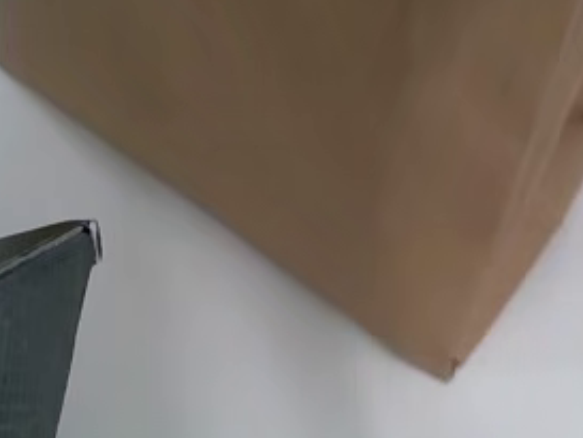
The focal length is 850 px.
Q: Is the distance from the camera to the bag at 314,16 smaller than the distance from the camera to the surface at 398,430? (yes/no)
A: yes
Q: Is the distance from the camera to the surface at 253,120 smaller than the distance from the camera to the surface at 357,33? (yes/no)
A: no
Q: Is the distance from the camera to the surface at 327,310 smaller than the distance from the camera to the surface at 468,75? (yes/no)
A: no
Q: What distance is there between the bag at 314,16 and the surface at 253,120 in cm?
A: 4.1 cm
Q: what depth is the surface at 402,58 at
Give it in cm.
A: 17.3 cm
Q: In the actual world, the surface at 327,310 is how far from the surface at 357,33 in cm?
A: 9.3 cm
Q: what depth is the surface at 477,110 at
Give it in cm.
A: 17.3 cm
